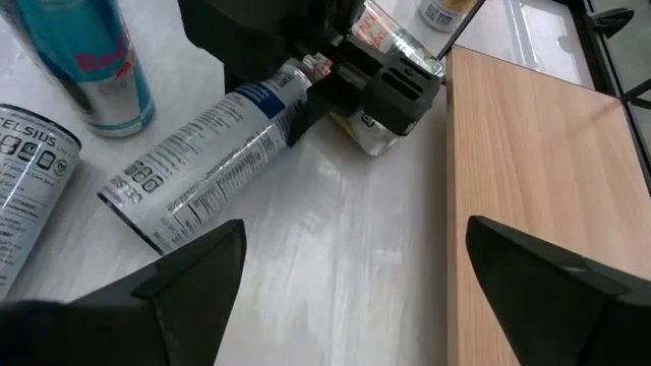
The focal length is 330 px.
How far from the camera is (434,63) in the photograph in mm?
285

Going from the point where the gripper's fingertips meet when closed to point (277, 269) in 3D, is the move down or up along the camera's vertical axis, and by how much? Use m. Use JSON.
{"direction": "down", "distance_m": 0.045}

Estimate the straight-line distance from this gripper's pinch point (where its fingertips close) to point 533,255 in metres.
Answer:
0.050

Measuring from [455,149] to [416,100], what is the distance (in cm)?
11.2

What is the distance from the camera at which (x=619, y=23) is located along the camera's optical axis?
1.484 ft

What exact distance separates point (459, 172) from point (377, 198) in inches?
2.69

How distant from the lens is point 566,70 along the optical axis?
0.426m

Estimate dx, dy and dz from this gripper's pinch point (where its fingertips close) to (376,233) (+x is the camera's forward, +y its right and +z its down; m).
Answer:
(0.161, 0.032, 0.023)

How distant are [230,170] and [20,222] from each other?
11.5 cm

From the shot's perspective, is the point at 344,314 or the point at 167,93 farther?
the point at 167,93

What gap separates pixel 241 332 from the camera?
8.57 inches

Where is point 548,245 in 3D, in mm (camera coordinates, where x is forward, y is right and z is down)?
(82, 56, 16)

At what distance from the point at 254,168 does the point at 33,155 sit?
0.124 m

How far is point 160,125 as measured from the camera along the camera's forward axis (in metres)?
0.264

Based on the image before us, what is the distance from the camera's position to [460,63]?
31.2 cm

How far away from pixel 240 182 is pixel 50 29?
123 millimetres

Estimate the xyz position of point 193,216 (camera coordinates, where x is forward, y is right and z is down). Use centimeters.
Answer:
(20.0, -7.9, 2.1)

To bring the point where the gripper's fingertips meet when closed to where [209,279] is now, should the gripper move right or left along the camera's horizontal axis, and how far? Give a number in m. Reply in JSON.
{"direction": "left", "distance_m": 0.039}

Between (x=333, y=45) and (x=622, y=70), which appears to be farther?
(x=622, y=70)

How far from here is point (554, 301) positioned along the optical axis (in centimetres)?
7.1

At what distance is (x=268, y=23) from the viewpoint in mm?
122

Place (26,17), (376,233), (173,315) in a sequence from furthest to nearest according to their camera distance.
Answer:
(376,233), (26,17), (173,315)

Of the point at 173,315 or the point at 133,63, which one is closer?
the point at 173,315

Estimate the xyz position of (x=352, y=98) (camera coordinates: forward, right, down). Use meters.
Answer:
(0.189, 0.016, -0.048)

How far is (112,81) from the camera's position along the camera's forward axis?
20.0 cm

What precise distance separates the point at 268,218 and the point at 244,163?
0.182 feet

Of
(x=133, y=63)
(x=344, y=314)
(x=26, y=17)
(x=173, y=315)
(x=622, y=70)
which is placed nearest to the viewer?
(x=173, y=315)
